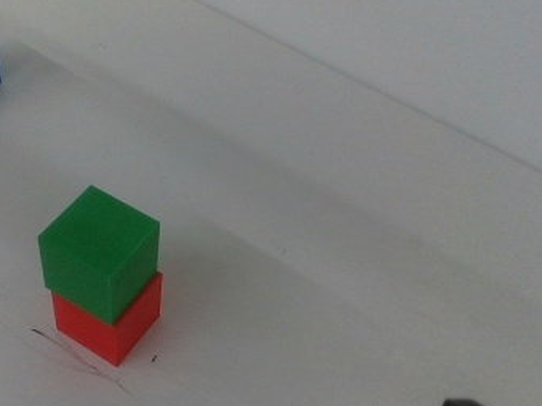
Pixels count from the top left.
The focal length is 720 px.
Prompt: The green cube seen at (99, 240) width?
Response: 6.9 cm

